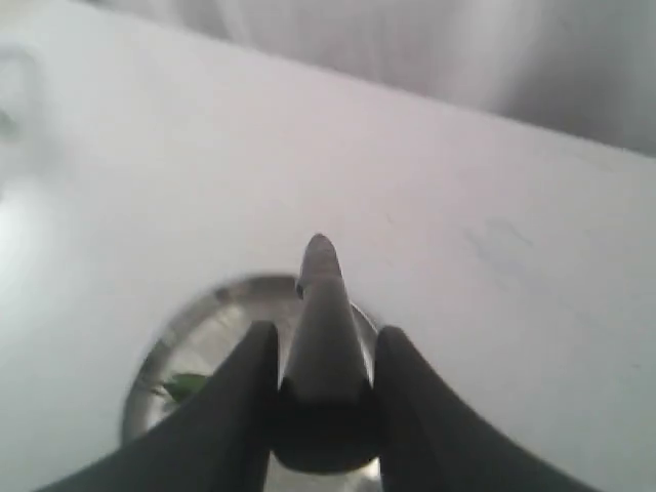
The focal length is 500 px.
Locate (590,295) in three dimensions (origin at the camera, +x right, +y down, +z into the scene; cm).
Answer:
(25.1, 7.1, 48.5)

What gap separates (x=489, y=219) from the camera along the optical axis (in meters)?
0.559

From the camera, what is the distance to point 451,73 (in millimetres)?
672

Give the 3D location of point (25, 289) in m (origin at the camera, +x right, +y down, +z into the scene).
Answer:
(-0.368, 0.084, 0.622)

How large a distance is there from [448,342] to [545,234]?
164 mm

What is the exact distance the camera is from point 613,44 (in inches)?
20.83

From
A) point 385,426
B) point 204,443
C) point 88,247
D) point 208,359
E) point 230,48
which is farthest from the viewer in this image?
point 230,48

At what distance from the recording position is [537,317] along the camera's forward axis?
480 mm

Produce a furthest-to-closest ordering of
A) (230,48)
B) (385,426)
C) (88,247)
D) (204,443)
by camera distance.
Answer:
(230,48), (88,247), (385,426), (204,443)

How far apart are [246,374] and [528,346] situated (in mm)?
436

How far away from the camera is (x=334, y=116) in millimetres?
715

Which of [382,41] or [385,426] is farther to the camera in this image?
[382,41]

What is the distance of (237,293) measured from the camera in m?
0.557

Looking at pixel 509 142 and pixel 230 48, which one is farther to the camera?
pixel 230 48

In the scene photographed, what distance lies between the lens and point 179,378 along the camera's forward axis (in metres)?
0.508

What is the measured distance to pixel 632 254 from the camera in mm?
504

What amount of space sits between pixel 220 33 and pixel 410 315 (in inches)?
24.32

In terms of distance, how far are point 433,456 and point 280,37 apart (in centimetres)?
80.8

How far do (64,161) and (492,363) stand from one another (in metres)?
0.662

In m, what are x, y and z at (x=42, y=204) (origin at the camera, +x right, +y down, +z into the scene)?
(-0.397, -0.023, 0.713)

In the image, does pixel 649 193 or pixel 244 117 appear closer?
pixel 649 193

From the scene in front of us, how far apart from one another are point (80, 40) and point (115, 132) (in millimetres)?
330

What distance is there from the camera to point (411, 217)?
1.900 feet
